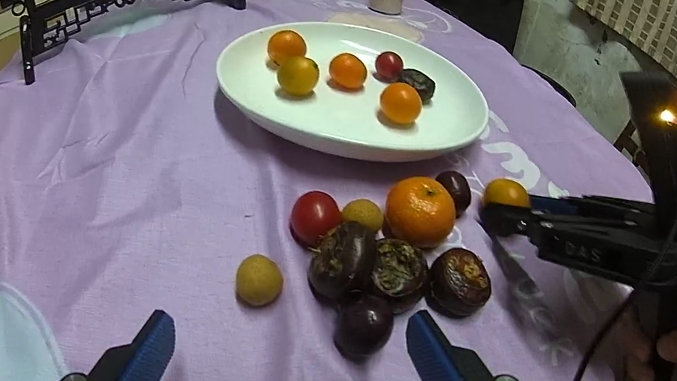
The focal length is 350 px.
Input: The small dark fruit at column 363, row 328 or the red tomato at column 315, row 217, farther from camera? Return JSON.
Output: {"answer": "red tomato"}
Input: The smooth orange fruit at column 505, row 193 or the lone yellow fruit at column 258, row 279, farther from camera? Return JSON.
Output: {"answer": "smooth orange fruit"}
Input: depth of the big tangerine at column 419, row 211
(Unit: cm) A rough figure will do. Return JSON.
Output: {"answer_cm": 19}
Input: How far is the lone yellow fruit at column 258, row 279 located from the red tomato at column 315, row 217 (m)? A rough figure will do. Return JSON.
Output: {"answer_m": 0.05}
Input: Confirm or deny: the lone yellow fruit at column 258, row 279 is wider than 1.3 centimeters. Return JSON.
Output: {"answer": true}
